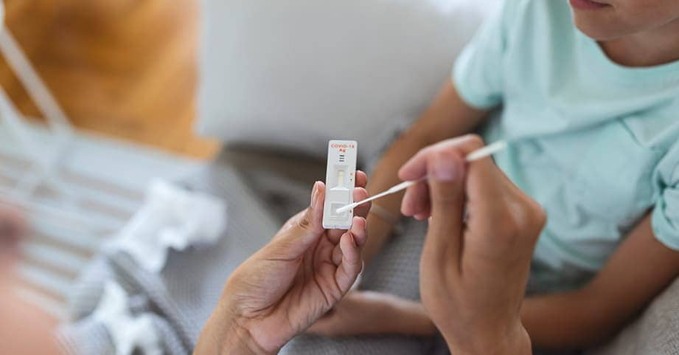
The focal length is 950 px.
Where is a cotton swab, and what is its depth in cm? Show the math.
Location: (410, 183)
Endpoints: (338, 212), (506, 143)
Span in pixels = √((506 − 338)² + (212 − 143)²) = 182 px
Actual span ≈ 14.0 cm
Distance = focal length × actual span ÷ span in pixels = 950 × 14.0 ÷ 182 = 73.1 cm
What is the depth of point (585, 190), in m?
1.055
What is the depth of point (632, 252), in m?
1.025
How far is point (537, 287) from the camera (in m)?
1.170
